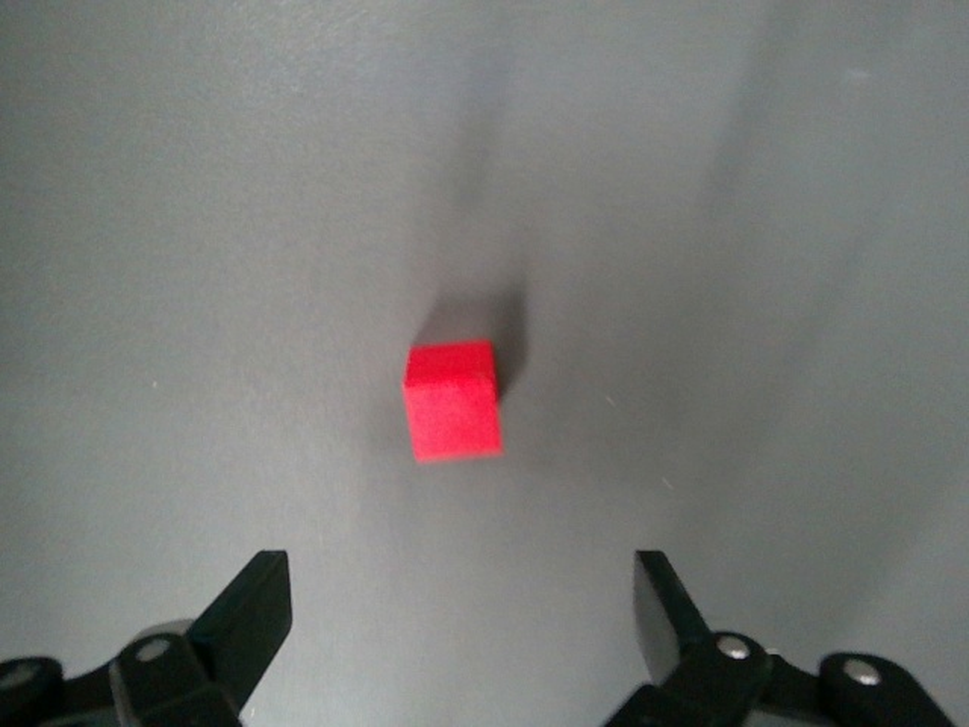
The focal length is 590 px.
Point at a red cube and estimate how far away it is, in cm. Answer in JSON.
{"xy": [448, 377], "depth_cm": 21.7}
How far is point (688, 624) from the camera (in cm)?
11.4
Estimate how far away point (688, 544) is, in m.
0.297
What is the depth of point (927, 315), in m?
0.244
